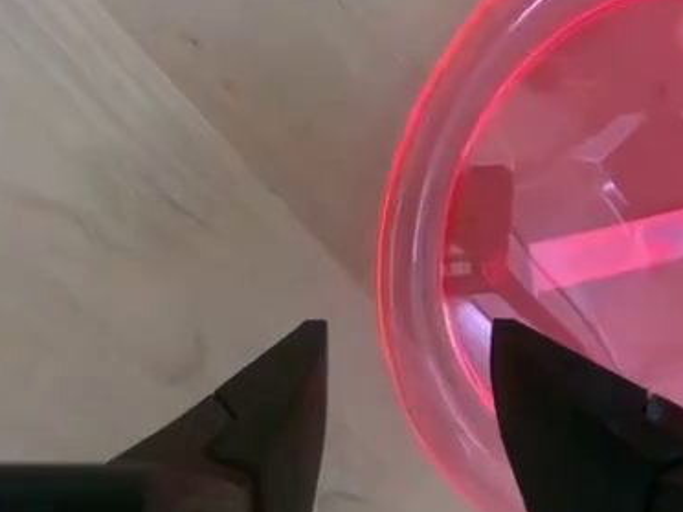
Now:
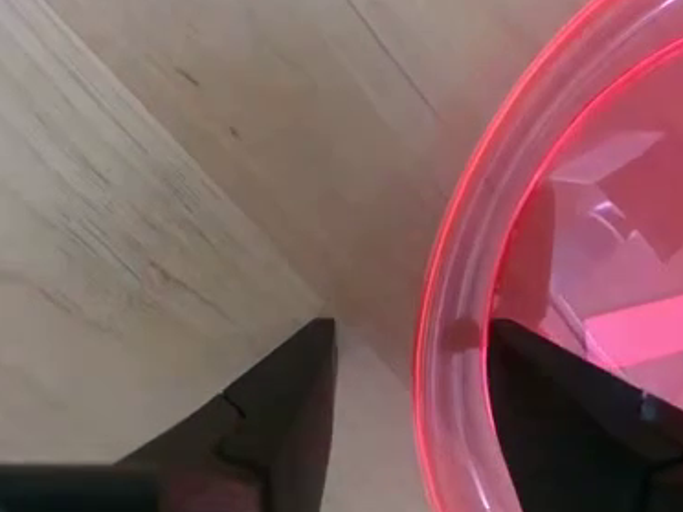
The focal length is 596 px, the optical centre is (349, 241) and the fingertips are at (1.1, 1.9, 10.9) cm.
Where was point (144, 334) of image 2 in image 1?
[155, 250]
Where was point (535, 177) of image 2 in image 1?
[475, 123]
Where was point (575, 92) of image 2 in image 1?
[505, 48]
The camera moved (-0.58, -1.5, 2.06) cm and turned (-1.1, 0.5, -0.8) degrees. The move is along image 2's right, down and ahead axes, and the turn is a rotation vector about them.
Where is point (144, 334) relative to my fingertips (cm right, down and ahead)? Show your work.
Same point in image 1: (155, 250)
Lens distortion: small
With the camera's turn undone = (155, 250) rotated by (1.1, -0.5, 0.8) degrees = (149, 236)
Disparity in y = 236 − 334 = -98 px
Pixels from centre = 236 − 241 = -5 px
Depth = (focal length × move down − pixels from centre × move ahead) / disparity = (596 × (-1.5) − (-5) × 2.06) / (-98) = (-894 − (-10.3)) / (-98) = -883.7 / (-98) = 9.0 cm
Right of the camera = (x − centre x) × depth / focal length = (144 − 349) × 9.0 / 596 = -3.1 cm
Down from the camera = (y − centre y) × depth / focal length = (334 − 241) × 9.0 / 596 = 1.4 cm
Offset = (right, down, depth) − fingertips = (-3.1, 1.4, 9.0) − (1.1, 1.9, 10.9) = (-4.2, -0.5, -1.9) cm
Between the fingers? maybe
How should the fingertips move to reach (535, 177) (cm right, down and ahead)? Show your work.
Same point in image 1: (475, 123)
Lens distortion: small
With the camera's turn undone = (475, 123) rotated by (1.1, -0.5, 0.8) degrees = (472, 113)
Disparity in y = 113 − 177 = -64 px
Pixels from centre = 113 − 241 = -128 px
Depth = (focal length × move down − pixels from centre × move ahead) / disparity = (596 × (-1.5) − (-128) × 2.06) / (-64) = (-894 − (-263.68)) / (-64) = -630.32 / (-64) = 9.8 cm
Right of the camera = (x − centre x) × depth / focal length = (535 − 349) × 9.8 / 596 = 3.1 cm
Down from the camera = (y − centre y) × depth / focal length = (177 − 241) × 9.8 / 596 = -1.1 cm
Offset = (right, down, depth) − fingertips = (3.1, -1.1, 9.8) − (1.1, 1.9, 10.9) = (2.0, -3.0, -1.1) cm
Between the fingers? no
